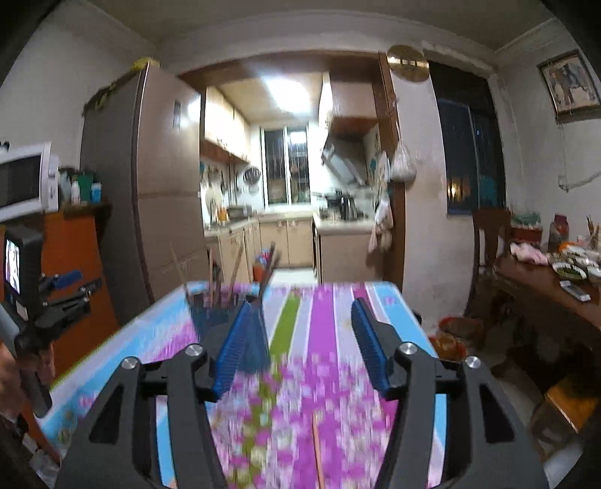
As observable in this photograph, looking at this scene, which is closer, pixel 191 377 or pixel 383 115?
pixel 191 377

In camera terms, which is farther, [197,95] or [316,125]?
[316,125]

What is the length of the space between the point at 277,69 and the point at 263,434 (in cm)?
199.3

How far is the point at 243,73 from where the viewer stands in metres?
1.365

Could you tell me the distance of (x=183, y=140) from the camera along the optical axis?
1.069m

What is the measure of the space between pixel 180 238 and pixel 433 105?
6.191ft

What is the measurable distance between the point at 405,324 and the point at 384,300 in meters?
0.136

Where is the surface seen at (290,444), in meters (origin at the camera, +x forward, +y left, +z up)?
(0.222, 0.016, -0.257)

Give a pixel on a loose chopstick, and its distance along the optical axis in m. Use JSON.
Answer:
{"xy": [317, 444], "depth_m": 0.218}

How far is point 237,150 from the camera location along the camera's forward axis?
107.87 inches

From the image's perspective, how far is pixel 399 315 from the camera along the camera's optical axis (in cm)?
53.7

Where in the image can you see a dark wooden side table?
(556, 286)

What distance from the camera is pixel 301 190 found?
362.1 cm

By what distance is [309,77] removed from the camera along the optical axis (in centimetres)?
193.4

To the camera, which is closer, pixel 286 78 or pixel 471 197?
pixel 471 197

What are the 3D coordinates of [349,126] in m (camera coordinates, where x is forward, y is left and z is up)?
(1.791, -0.415, 1.071)

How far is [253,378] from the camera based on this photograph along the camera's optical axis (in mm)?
357

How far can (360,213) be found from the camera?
94.01 inches

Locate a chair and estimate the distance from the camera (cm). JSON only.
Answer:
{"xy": [488, 240], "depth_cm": 137.4}

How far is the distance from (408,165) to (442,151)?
0.355m
